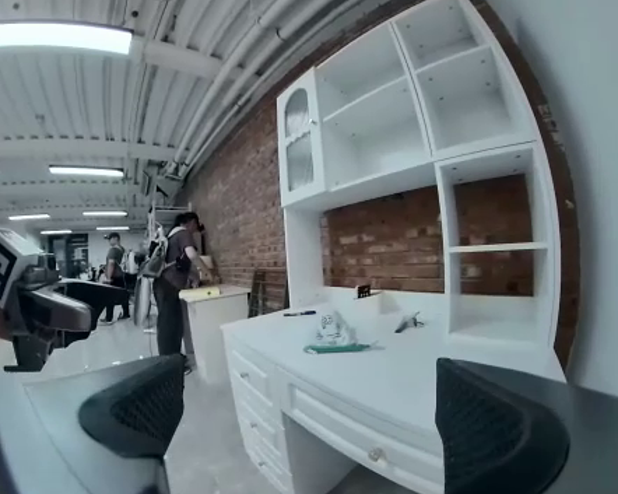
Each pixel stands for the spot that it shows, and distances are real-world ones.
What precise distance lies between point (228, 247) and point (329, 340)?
198.9cm

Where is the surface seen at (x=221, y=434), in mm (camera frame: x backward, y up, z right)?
(-888, -1058, -500)

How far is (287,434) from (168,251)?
1.53 m

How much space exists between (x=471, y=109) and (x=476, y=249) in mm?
578

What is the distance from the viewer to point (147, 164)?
324.8 centimetres

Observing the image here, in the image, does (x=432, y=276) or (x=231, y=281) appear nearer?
(x=432, y=276)

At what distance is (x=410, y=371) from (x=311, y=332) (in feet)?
1.20

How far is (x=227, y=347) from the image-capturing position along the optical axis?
29.66 inches

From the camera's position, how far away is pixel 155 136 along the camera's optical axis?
2.61m

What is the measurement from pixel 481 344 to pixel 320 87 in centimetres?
116.5

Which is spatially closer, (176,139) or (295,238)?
(295,238)

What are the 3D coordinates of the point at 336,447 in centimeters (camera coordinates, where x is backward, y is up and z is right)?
(-34.1, -42.8, 6.0)

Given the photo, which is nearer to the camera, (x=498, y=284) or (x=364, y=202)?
(x=498, y=284)

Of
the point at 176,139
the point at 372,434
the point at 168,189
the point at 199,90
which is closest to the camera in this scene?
the point at 372,434

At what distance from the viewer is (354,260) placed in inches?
44.17

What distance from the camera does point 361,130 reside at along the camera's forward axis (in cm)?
92.3

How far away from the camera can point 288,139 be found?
3.292ft

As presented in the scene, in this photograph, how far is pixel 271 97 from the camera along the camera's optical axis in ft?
5.53

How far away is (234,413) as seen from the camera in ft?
3.56

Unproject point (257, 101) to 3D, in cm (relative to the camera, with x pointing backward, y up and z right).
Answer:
(-185.3, 144.2, -49.5)

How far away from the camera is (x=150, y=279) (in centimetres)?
149.5

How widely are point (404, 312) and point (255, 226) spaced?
1456mm

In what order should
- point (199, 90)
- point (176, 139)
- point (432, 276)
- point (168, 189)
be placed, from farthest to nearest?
point (168, 189), point (176, 139), point (199, 90), point (432, 276)
